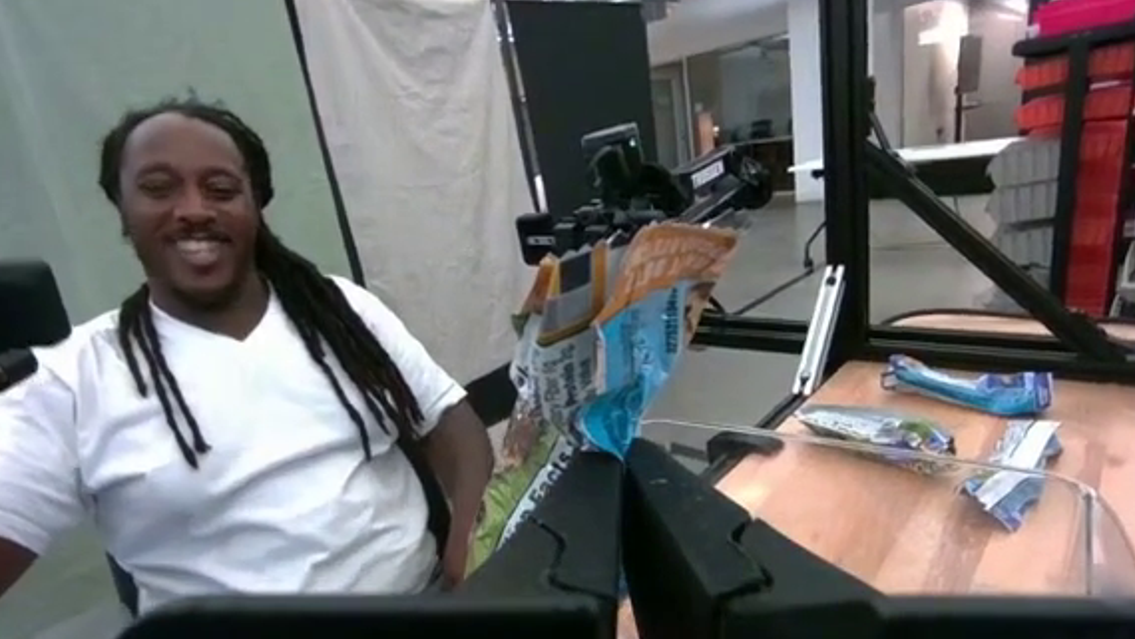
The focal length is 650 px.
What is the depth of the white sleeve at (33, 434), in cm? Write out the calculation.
Actual size ≈ 18.0 cm
Opposite edges: (13, 539), (47, 369)
Size in the image = sqrt((47 - 13)^2 + (539 - 369)^2) = 173 px
Distance from the camera = focal length * actual size / size in the image = 650 * 18.0 / 173 = 67.6 cm
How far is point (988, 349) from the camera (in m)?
0.632
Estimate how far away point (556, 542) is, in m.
0.069
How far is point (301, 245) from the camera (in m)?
2.051
